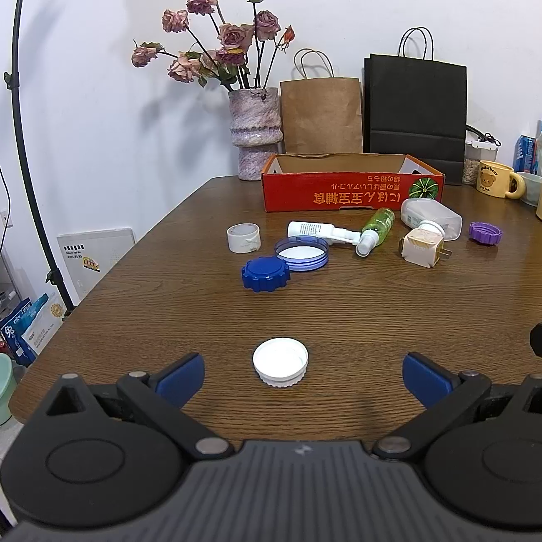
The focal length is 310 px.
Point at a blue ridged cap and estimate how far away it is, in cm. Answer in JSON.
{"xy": [265, 273], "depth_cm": 32.9}
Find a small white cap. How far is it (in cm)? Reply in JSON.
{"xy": [369, 238], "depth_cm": 38.1}
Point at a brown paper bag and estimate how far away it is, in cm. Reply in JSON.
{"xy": [321, 110], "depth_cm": 70.6}
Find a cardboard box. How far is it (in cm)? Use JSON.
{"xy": [318, 181], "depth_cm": 51.2}
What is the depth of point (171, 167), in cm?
85.7
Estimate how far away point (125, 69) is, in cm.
68.2
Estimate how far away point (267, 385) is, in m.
0.224
